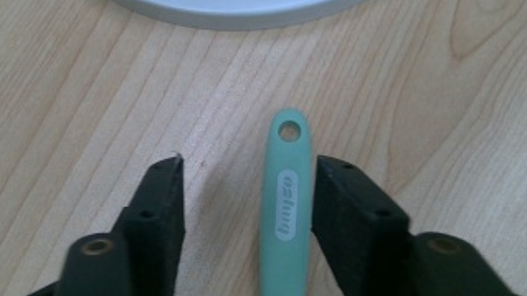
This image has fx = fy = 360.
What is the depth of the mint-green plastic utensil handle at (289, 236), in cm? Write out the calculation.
Real span: about 1.7 cm
Opposite edges: (259, 235), (307, 238)
Span in the image = sqrt((307 - 259)^2 + (238 - 235)^2) = 48 px
Distance from the camera = focal length * real span / span in the image = 360 * 1.7 / 48 = 12.8 cm
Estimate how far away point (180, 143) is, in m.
0.139
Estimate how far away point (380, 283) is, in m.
0.074
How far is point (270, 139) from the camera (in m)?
0.130
